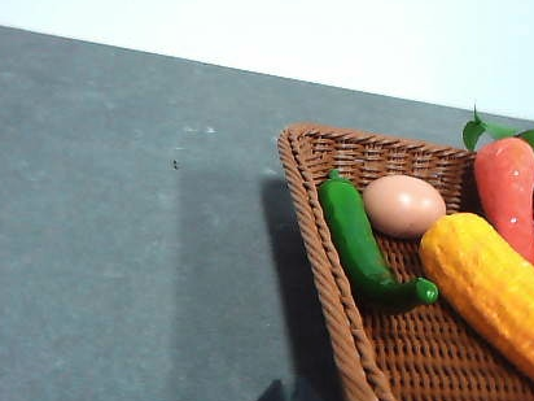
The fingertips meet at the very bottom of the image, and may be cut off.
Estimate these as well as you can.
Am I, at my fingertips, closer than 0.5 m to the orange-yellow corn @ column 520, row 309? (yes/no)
yes
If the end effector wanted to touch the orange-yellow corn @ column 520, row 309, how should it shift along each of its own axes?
0.119 m to the right, then 0.063 m down, then 0.172 m forward
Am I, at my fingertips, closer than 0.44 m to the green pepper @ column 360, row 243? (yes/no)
yes
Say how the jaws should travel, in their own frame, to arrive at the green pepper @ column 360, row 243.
0.041 m to the right, then 0.046 m down, then 0.225 m forward
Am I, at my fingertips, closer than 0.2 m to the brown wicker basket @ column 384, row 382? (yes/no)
yes
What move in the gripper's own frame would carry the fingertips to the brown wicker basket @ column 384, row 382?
0.033 m to the right, then 0.047 m down, then 0.078 m forward
